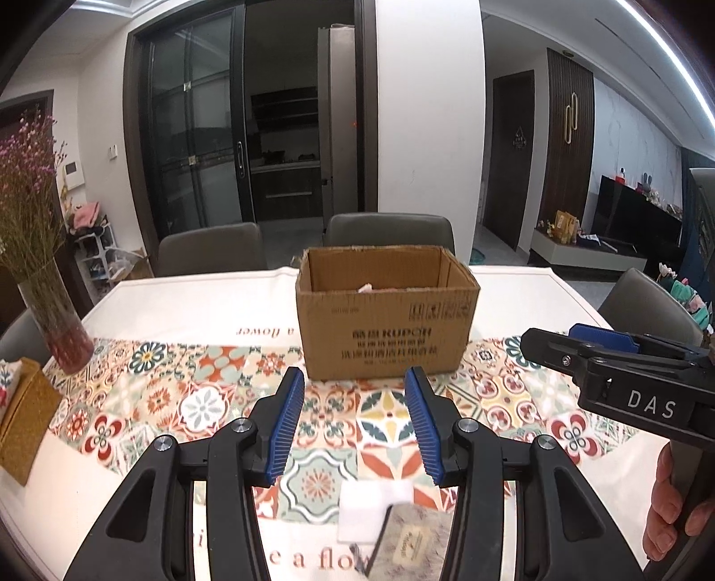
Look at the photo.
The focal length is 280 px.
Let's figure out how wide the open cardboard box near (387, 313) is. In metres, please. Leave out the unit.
0.224
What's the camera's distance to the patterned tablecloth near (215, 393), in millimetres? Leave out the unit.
371
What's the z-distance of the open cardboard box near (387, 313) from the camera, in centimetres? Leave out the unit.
33.0
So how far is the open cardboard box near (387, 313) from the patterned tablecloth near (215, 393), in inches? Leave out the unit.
11.3
